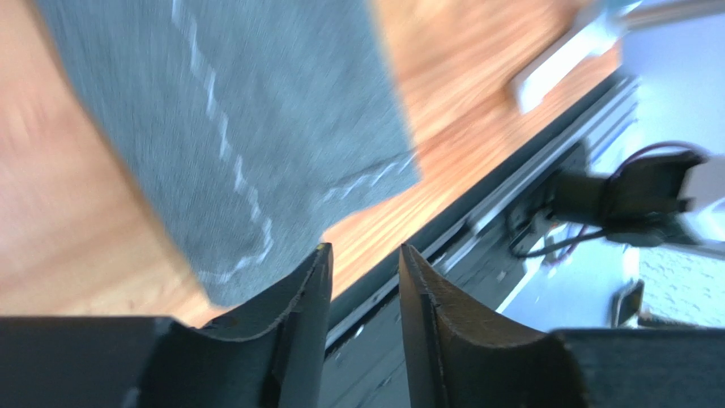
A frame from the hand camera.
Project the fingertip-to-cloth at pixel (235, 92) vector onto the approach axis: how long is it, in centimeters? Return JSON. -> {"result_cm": 9.8}
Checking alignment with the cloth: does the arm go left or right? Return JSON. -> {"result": "left"}
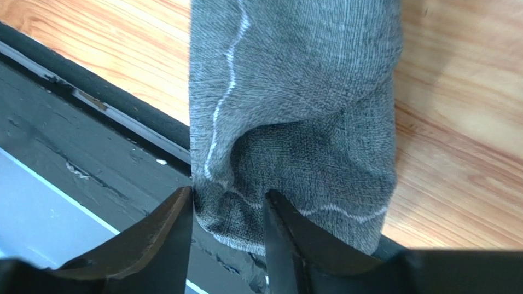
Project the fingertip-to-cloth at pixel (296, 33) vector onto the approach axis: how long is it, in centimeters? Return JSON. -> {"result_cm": 3.0}
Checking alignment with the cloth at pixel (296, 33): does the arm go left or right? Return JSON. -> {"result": "right"}
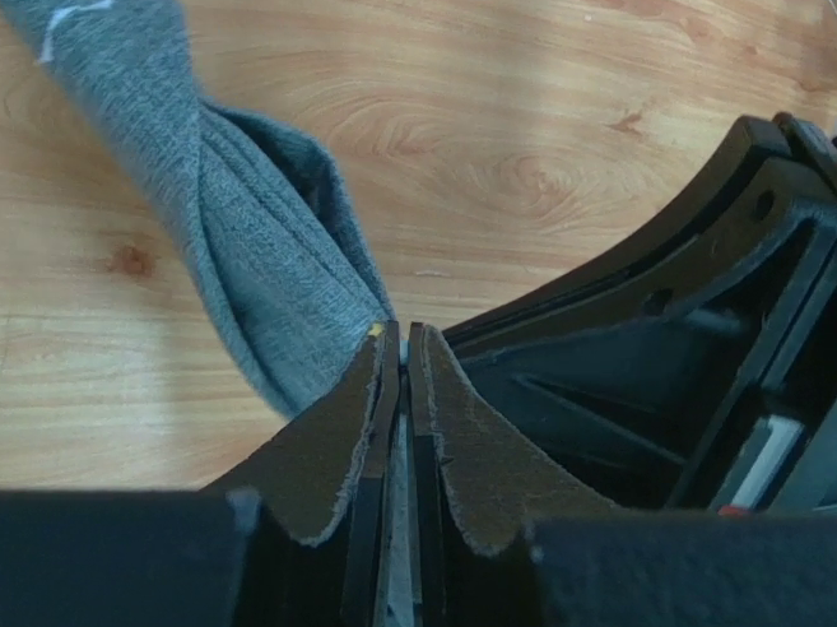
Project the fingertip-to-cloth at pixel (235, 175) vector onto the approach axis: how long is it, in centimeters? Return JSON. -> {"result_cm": 9.0}
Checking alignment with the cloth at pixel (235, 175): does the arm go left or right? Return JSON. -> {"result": "left"}
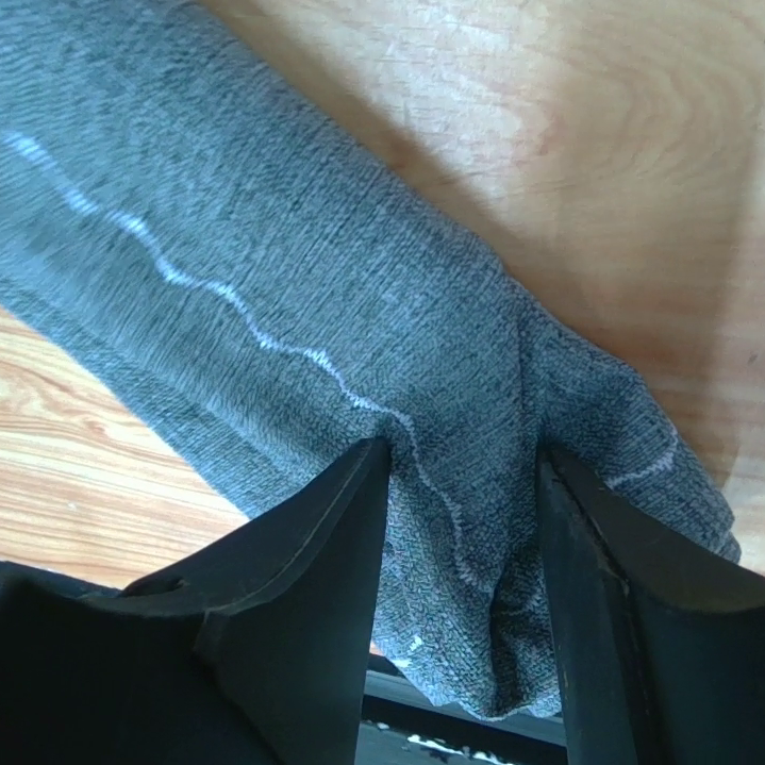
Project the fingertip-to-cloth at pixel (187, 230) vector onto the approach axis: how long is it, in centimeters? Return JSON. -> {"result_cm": 3.0}
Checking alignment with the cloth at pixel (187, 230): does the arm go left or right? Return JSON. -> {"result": "left"}
